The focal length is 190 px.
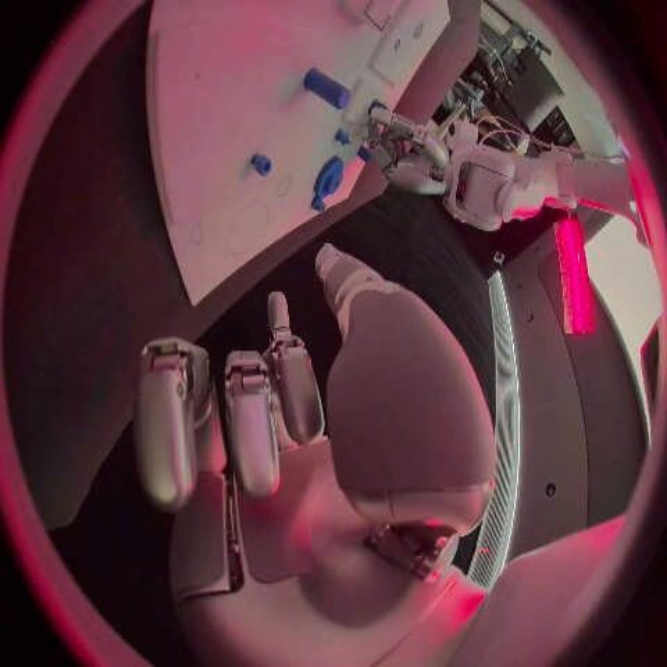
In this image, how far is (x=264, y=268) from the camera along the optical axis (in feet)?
1.075

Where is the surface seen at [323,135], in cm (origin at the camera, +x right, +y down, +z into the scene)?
(-0.6, -19.3, 18.0)

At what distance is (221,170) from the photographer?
10.7 cm

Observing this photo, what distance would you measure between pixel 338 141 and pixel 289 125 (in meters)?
0.112

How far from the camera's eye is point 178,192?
0.287 ft

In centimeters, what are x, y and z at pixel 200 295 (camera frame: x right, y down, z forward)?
(-15.8, -3.8, 20.0)

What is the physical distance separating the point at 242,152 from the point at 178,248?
0.283ft

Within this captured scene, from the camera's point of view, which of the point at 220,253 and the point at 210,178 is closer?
the point at 210,178

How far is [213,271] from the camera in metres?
0.194

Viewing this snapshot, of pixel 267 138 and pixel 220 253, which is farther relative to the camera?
pixel 220 253

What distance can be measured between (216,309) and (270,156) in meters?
0.201

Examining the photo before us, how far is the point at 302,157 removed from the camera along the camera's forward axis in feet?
0.604

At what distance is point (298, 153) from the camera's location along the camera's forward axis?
17.2 centimetres

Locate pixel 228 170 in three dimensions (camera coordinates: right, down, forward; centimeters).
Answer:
(-7.7, -10.1, 11.2)

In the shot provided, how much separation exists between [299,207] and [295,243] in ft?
0.340

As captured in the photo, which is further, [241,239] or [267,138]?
[241,239]

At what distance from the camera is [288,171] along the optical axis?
0.603 feet

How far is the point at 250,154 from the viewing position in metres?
0.119

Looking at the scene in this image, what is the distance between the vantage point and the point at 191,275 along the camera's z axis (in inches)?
6.50

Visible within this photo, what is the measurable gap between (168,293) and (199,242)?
59 mm

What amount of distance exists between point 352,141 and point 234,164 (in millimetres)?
218
